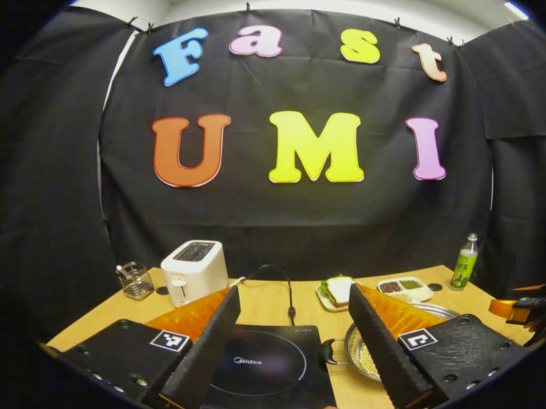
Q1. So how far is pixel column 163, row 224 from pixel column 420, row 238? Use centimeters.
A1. I'd say 96.1 centimeters.

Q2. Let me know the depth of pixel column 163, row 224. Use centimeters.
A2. Maybe 70.1 centimeters.

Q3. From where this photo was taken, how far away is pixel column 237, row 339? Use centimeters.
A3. About 32.0 centimeters.

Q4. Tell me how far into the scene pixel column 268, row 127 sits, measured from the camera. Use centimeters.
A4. The camera is 69.7 centimeters from pixel column 268, row 127.

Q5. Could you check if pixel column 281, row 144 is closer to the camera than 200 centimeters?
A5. yes

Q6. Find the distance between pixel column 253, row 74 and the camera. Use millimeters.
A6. It's 677 millimeters away.

